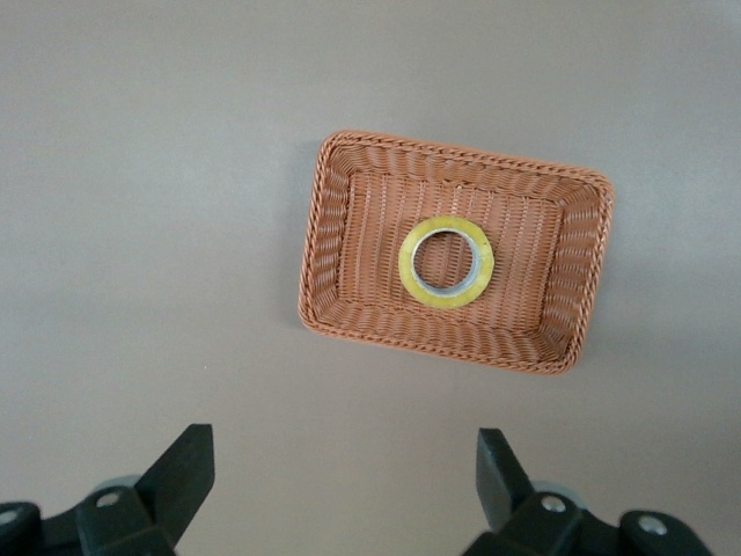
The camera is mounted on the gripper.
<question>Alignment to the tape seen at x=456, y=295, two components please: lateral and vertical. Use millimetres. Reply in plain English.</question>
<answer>Just 109mm to the right and 13mm up.</answer>
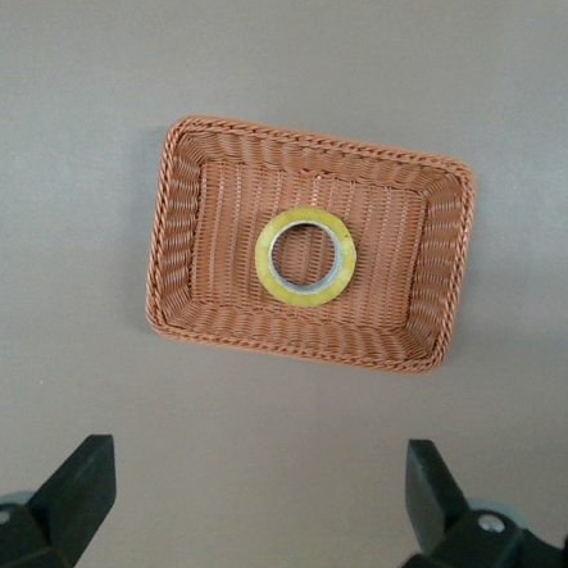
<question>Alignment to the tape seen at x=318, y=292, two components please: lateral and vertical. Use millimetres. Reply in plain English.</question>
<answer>Just 39mm to the right and 11mm up.</answer>
